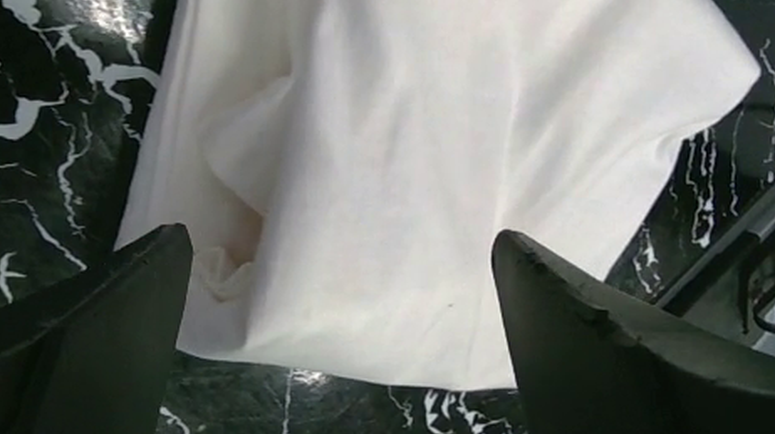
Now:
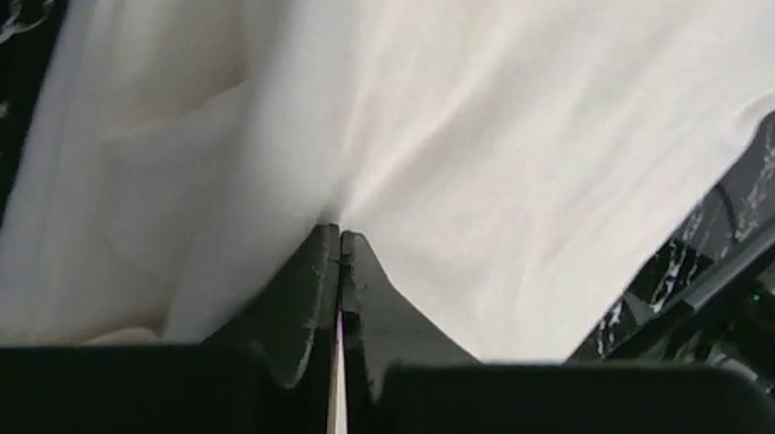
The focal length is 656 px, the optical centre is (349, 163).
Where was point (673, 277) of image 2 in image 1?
[708, 211]
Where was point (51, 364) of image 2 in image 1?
on the gripper
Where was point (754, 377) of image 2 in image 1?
out of view
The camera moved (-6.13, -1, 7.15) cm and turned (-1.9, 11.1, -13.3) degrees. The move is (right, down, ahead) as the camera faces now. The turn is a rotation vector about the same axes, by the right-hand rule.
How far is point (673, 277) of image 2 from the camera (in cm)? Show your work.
In image 1: (708, 211)
Lens distortion: small
With the camera's turn undone = (708, 211) rotated by (1.9, -11.1, 13.3) degrees = (541, 247)
Shift in x = 541 - 673 = -132 px
Pixels from centre = 541 - 349 = 192 px
Depth = (focal length * move right - pixels from centre * move ahead) / shift = (656 * (-6.13) - 192 * 7.15) / (-132) = (-4021.28 - 1372.8) / (-132) = -5394.08 / (-132) = 40.9 cm
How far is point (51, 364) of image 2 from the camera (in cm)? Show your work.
In image 1: it moves with the camera, so can't triangulate
Depth by eye: about 3.4 cm
